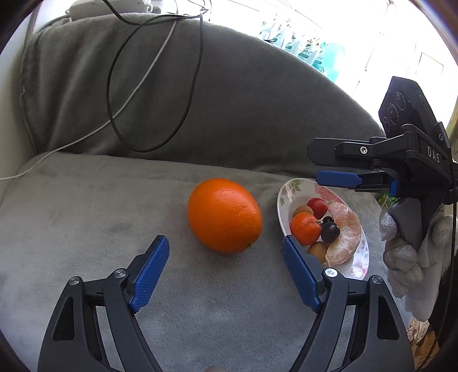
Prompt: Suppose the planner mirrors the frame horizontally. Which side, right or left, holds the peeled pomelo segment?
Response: Left.

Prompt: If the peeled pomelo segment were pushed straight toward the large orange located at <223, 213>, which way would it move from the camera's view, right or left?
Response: Left.

